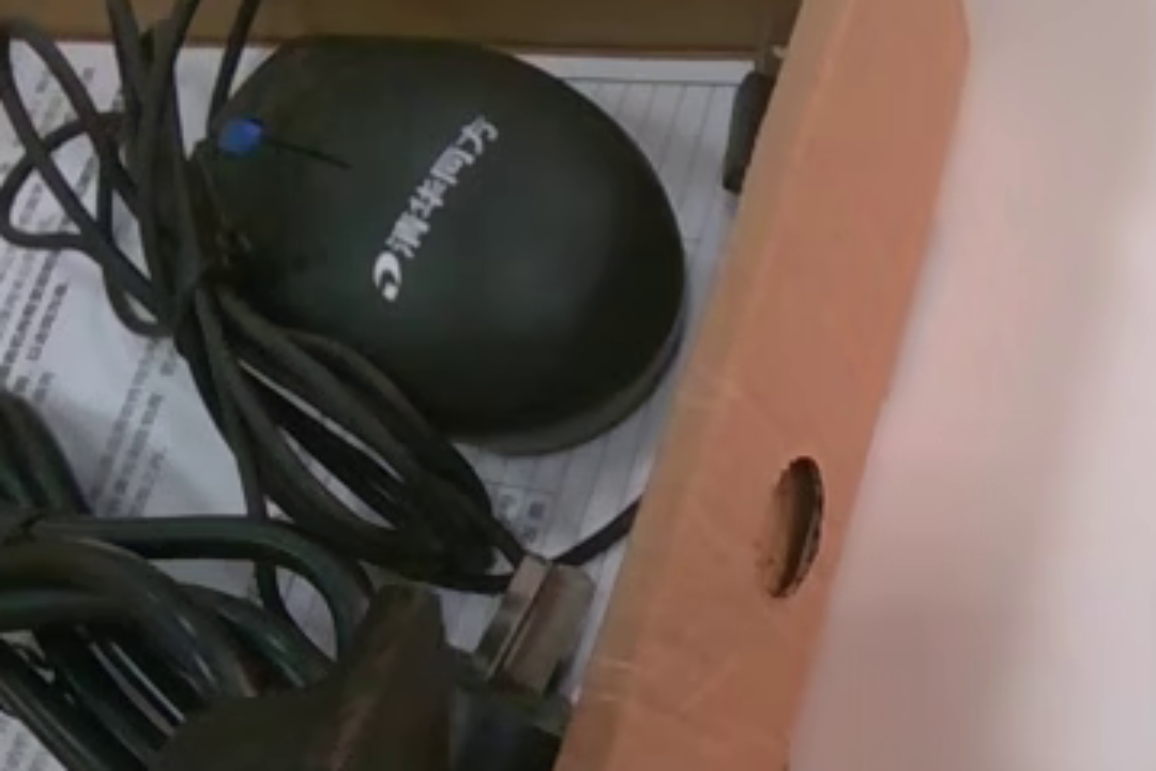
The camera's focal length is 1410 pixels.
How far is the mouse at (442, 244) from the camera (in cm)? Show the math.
Actual span ≈ 5.1 cm
Edge pixels: (367, 355), (557, 77)
Span in the image = sqrt((557 - 367)^2 + (355 - 77)^2) = 337 px
Distance from the camera = focal length * actual span / span in the image = 1410 * 5.1 / 337 = 21.3 cm
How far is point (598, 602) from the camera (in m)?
0.213
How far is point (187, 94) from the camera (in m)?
0.278
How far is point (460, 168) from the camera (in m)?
0.202
